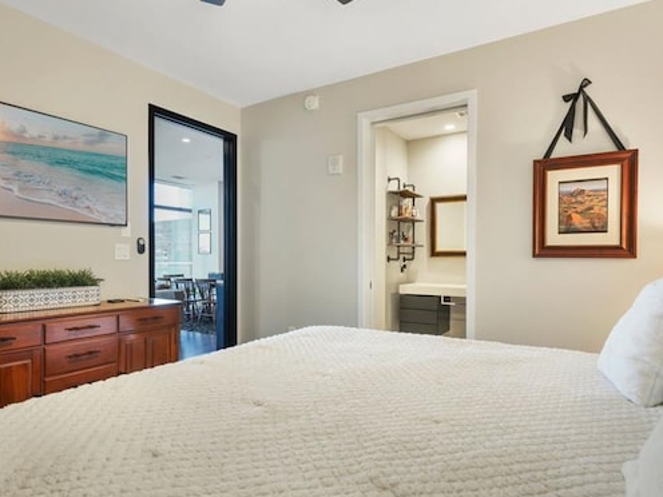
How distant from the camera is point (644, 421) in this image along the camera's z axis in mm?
1014

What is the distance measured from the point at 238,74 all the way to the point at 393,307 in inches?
108

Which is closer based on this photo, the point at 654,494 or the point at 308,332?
the point at 654,494

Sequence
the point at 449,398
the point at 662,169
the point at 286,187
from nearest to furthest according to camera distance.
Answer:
the point at 449,398, the point at 662,169, the point at 286,187

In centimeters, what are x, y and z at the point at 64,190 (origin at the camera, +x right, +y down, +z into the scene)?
(-176, -38, 269)

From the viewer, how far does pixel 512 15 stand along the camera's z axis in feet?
8.80

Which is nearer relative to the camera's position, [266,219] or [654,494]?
[654,494]

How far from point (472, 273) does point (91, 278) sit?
2608 millimetres

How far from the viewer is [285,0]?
2483 millimetres

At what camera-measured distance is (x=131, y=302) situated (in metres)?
2.84

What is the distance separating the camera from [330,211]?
3659 millimetres

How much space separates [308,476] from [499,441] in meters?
0.42

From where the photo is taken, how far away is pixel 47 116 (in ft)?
8.58

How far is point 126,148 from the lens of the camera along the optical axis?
310cm

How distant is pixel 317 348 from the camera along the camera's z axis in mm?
1814

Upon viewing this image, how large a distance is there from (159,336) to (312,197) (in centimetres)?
174

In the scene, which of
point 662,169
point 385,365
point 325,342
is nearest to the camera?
point 385,365

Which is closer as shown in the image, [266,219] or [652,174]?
[652,174]

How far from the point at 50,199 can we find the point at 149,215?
2.48 ft

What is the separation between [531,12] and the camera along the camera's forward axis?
2658 millimetres

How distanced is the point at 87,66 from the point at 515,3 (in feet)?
9.25

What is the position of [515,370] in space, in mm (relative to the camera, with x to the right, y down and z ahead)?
(640, 429, 1487)

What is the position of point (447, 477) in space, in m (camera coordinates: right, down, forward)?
(0.21, 0.41, 0.75)
